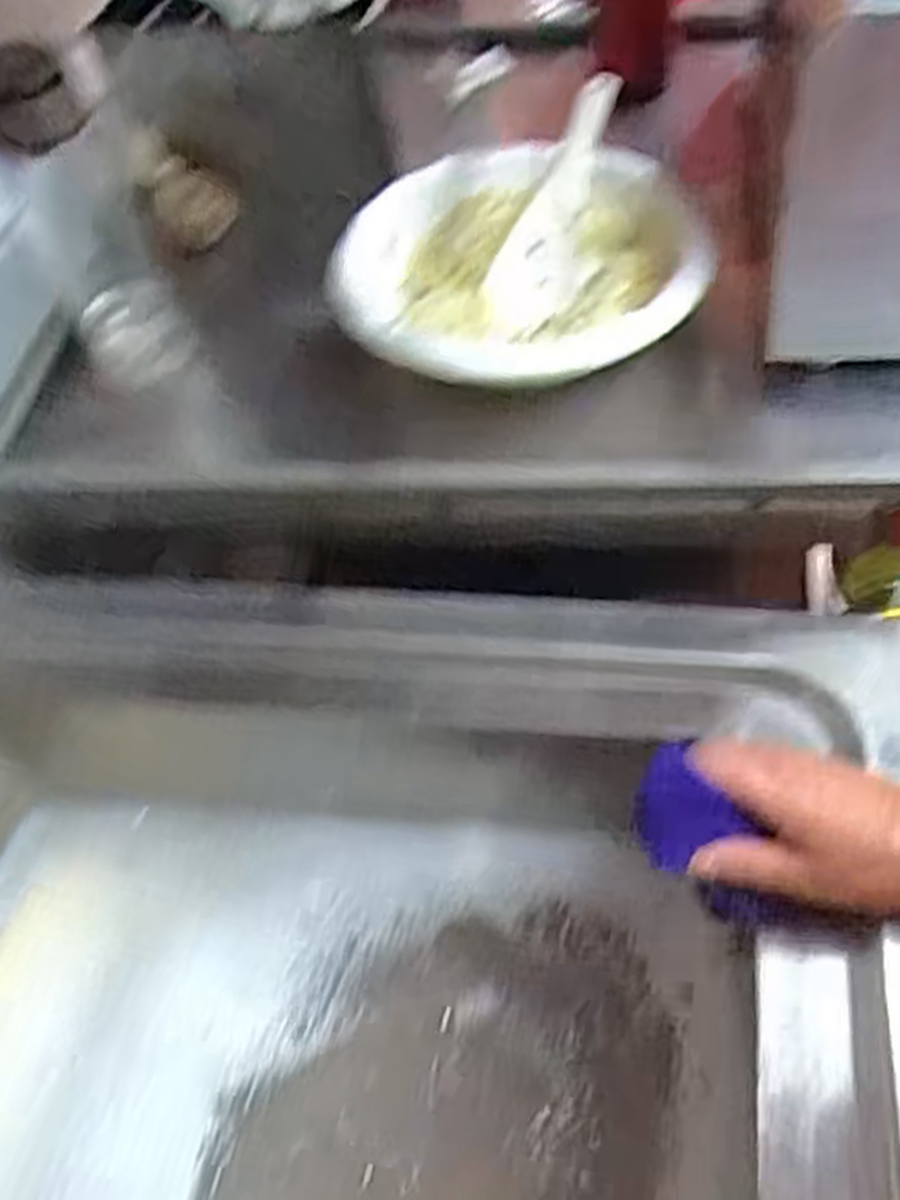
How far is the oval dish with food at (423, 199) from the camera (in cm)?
70.5
